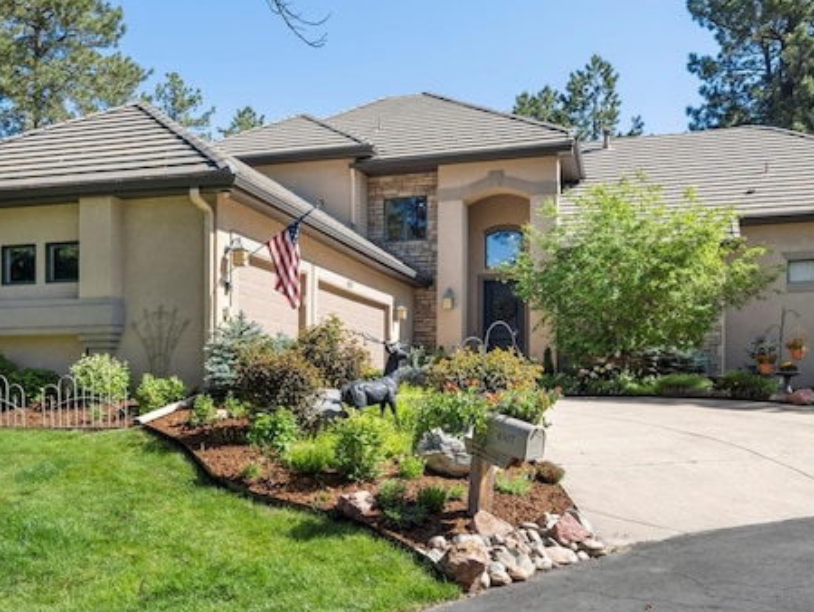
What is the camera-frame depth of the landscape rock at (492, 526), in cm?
630.1
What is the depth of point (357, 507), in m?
6.63
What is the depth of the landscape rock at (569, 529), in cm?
643.0
